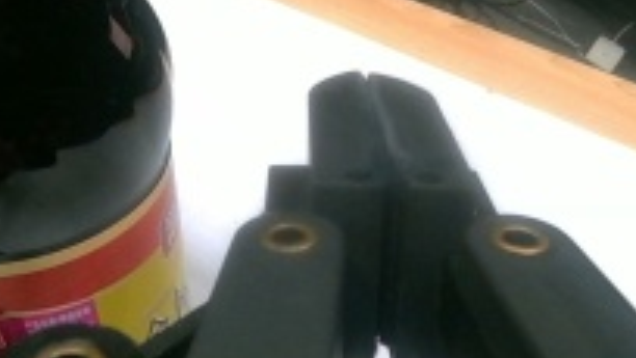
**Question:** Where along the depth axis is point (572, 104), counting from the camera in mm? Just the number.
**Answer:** 421

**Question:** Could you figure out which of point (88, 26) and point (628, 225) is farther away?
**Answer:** point (628, 225)

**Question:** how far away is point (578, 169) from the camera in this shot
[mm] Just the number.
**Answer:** 351

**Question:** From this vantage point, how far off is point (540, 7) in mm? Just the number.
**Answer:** 1858

